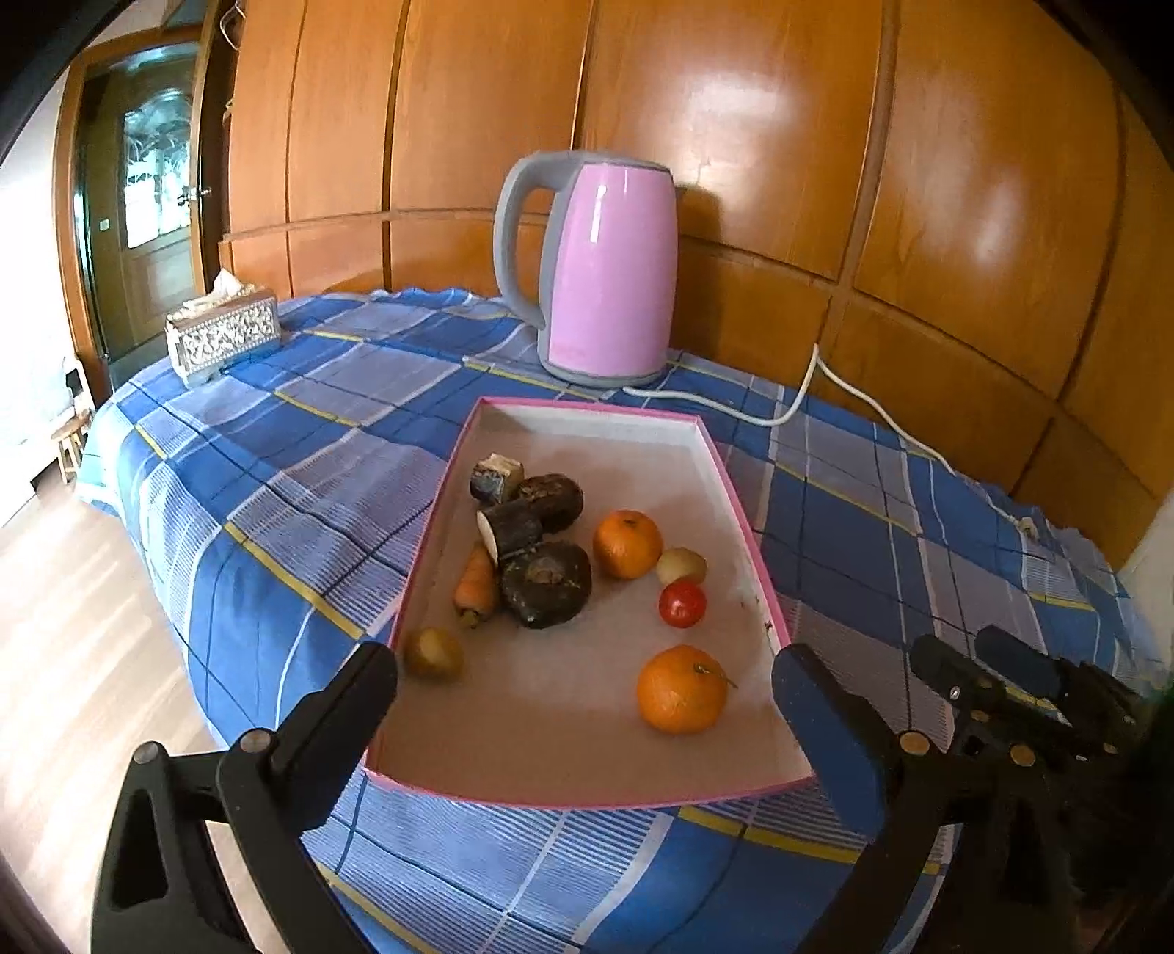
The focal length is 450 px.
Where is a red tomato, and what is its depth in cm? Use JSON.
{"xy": [682, 601], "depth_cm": 22.5}
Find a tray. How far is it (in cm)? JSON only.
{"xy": [540, 720], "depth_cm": 18.9}
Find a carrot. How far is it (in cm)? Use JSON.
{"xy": [475, 597], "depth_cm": 21.7}
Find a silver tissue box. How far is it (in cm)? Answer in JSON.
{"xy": [213, 332], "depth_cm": 41.2}
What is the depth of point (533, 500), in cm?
27.3
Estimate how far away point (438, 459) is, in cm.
33.6
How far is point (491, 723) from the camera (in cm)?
18.4
